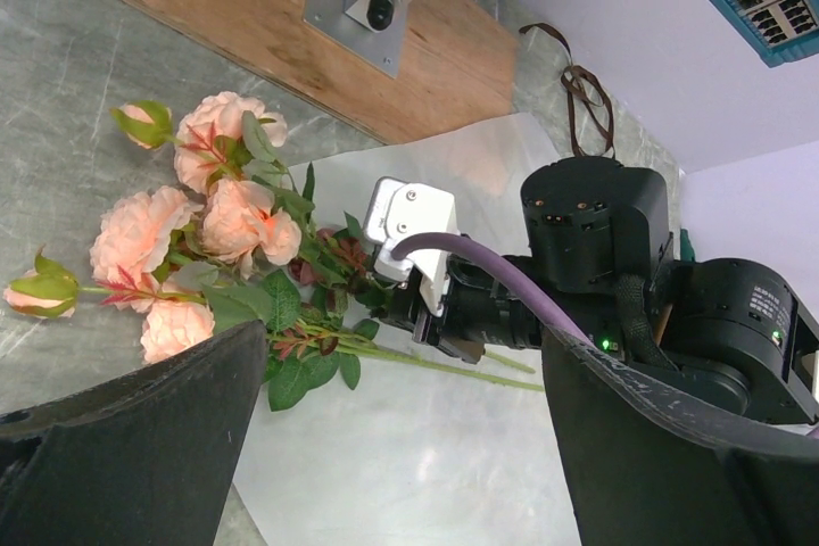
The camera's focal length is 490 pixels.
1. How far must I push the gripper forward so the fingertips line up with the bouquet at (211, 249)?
0.121 m
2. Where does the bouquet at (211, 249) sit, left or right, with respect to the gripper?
left
